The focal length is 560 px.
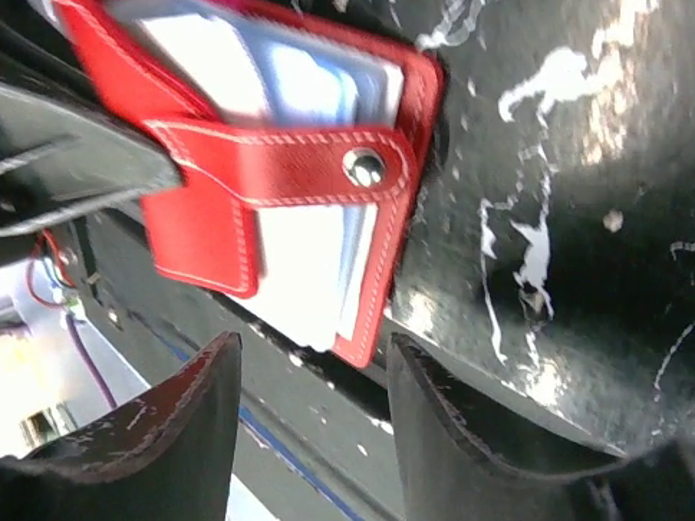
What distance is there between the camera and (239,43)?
13.6 cm

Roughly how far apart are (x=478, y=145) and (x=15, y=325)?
794 mm

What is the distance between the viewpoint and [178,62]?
143 mm

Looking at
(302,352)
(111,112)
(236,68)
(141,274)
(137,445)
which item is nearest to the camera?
(137,445)

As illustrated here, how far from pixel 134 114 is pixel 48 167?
0.048m

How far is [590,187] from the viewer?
115 millimetres

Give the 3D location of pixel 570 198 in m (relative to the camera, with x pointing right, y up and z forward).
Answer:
(0.046, 0.013, 0.119)

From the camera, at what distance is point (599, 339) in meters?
0.125

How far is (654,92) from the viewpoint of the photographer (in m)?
0.101

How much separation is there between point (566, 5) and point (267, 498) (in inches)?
10.54

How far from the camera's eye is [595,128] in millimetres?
110

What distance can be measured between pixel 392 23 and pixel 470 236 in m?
0.055

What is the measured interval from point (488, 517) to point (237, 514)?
316 millimetres

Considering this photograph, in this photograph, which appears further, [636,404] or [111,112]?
[111,112]

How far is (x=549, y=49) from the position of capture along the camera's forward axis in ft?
0.366

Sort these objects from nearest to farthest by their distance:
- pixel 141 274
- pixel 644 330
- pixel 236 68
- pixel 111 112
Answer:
pixel 644 330 < pixel 236 68 < pixel 111 112 < pixel 141 274

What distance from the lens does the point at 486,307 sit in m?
0.146

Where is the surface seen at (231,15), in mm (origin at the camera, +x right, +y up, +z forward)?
(-29, 62, 142)

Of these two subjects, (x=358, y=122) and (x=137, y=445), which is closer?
(x=137, y=445)

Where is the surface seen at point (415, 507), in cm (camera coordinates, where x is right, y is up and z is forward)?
(1.3, -4.9, 11.0)

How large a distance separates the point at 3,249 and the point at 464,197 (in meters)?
0.394

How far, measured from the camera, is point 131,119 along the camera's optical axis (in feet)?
0.525

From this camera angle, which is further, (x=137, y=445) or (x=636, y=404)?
(x=636, y=404)
